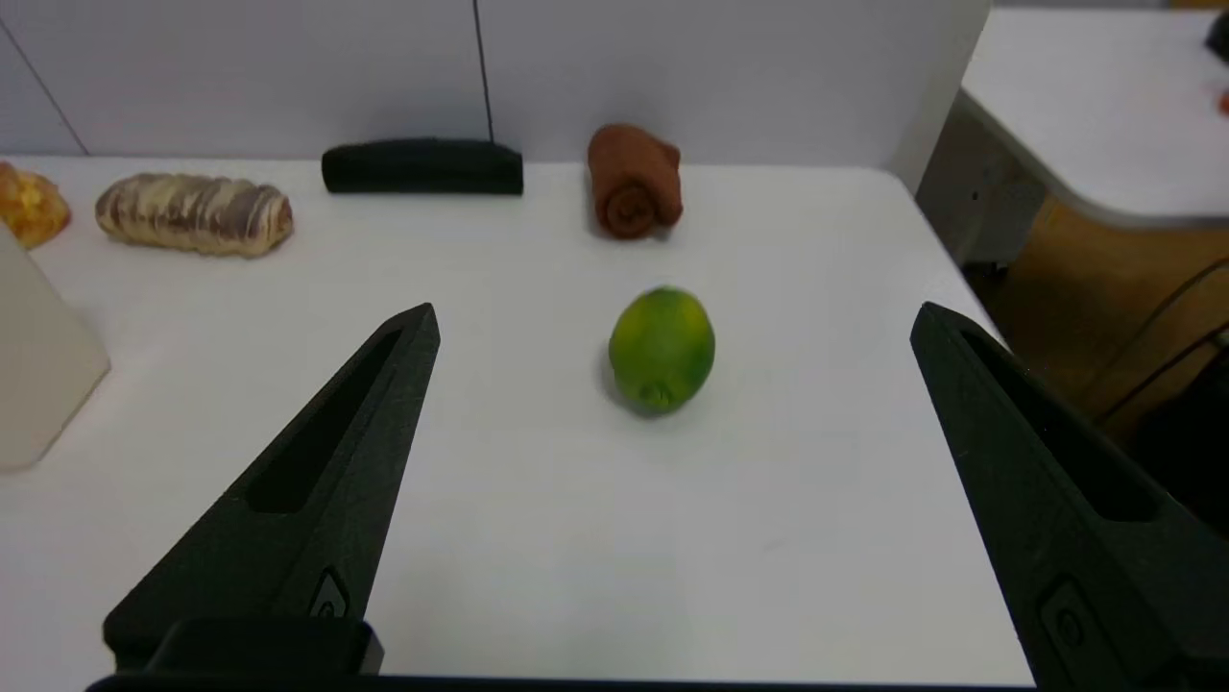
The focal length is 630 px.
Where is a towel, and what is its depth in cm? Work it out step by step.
Location: (636, 181)
Endpoints: (590, 182), (680, 179)
Span in the image = sqrt((680 - 590)**2 + (182 - 179)**2) = 90 px
Physical span ~ 7.3 cm
Distance = focal length * physical span / span in the image = 630 * 7.3 / 90 = 51.1 cm
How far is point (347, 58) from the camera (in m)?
0.555
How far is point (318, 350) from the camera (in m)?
0.436
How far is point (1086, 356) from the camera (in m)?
1.579
